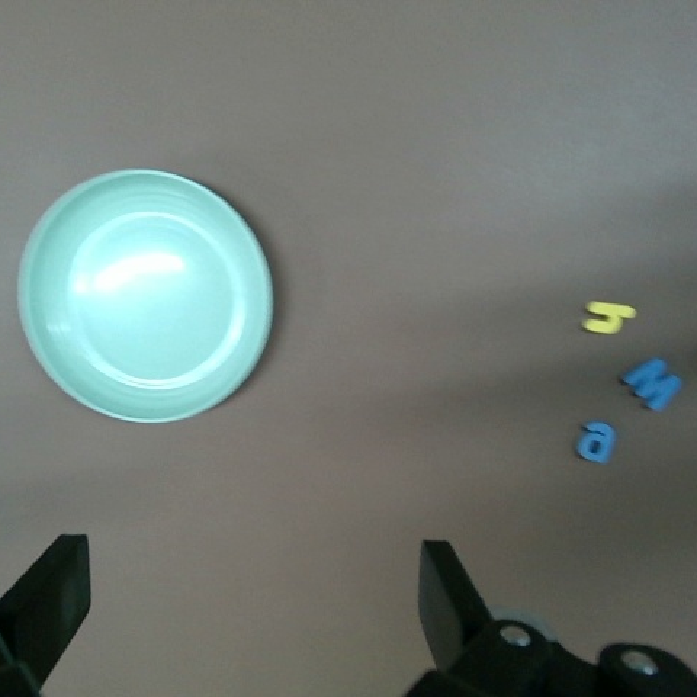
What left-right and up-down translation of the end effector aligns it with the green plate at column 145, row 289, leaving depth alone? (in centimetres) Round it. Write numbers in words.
Eleven centimetres left and nine centimetres up

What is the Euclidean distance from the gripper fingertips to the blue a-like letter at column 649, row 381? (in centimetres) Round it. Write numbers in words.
Forty-two centimetres

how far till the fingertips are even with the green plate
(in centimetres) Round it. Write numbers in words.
Thirty-one centimetres

